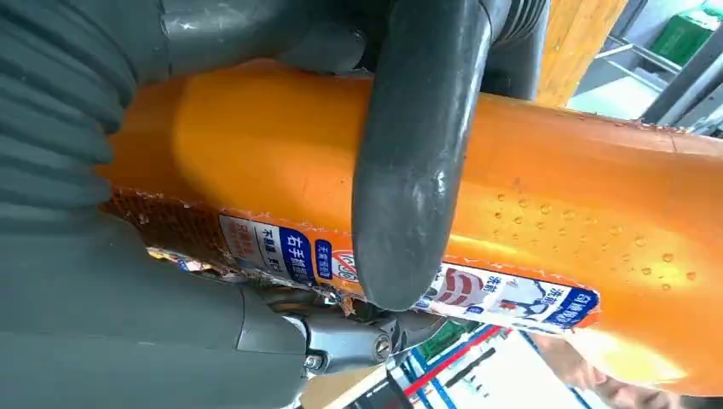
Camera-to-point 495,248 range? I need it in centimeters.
About 9.9 cm.

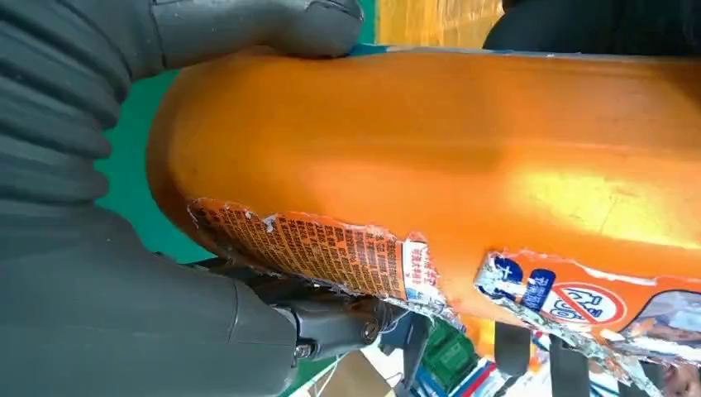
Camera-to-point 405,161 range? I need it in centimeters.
About 8.9 cm.

